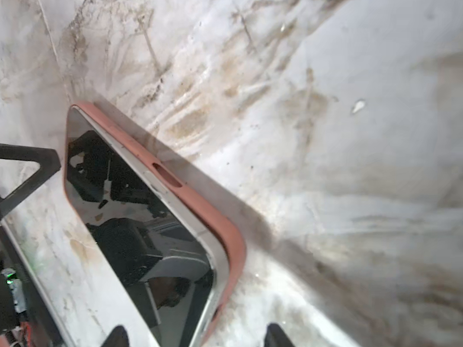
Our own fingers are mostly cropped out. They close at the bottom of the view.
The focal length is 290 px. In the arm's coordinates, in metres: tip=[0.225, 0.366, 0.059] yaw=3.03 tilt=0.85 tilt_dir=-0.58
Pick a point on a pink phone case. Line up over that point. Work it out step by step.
Pink phone case: pixel (218, 224)
Spot straight below the gripper: (259, 294)
Offset right in the picture ≈ -0.014 m
Offset up in the picture ≈ 0.028 m
Picture right, in the arm's axes = (cos(yaw), sin(yaw)) = (cos(3.03), sin(3.03)) = (-0.994, 0.111)
Picture up, in the arm's axes = (-sin(yaw), cos(yaw)) = (-0.111, -0.994)
Move = offset right × picture right + offset up × picture up = -0.014 × (-0.994, 0.111) + 0.028 × (-0.111, -0.994) = (0.011, -0.029) m
Target = tip + move = (0.225, 0.366) + (0.011, -0.029) = (0.236, 0.337) m
Distance to move = √(0.011² + (-0.029)²) = 0.031 m
Lined up before the move (within 0.02 m)? 0.031 ≥ 0.02, so no
